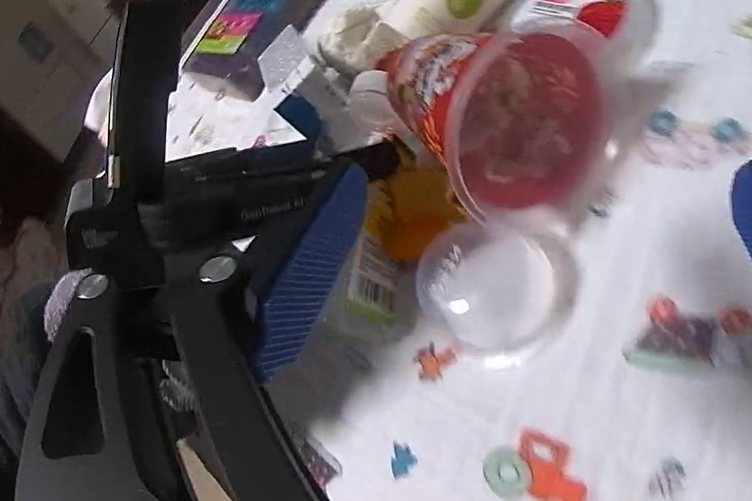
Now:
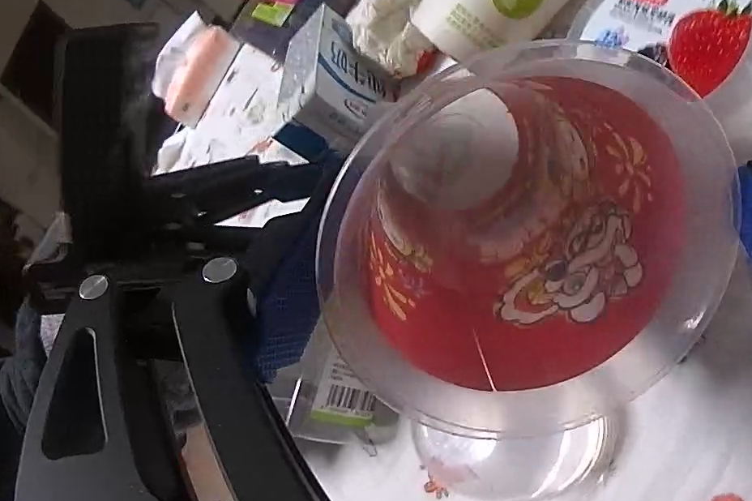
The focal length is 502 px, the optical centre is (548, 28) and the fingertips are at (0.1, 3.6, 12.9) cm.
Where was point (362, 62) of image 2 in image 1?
[331, 64]
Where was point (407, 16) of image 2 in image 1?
[368, 28]
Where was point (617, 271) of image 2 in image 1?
[556, 148]
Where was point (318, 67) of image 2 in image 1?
[308, 57]
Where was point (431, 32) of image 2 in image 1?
[401, 27]
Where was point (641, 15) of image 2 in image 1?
[551, 10]
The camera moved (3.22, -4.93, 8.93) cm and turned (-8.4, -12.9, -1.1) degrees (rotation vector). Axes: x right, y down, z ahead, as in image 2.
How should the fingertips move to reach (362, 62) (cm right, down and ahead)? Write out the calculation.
Match in image 1: (331, 64)
Lens distortion: too large to triangulate
Estimated depth ≈ 28.6 cm
Right of the camera ≈ -11.2 cm
Down from the camera ≈ 2.1 cm
Offset = (right, down, depth) - fingertips = (-11.2, 2.1, 28.6) - (0.1, 3.6, 12.9) = (-11.3, -1.5, 15.7) cm
Between the fingers? no
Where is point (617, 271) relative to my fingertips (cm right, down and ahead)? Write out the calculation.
Match in image 1: (556, 148)
Lens distortion: too large to triangulate
Estimated depth ≈ 11.4 cm
Right of the camera ≈ 1.7 cm
Down from the camera ≈ 6.1 cm
Offset = (right, down, depth) - fingertips = (1.7, 6.1, 11.4) - (0.1, 3.6, 12.9) = (1.6, 2.5, -1.5) cm
Between the fingers? no
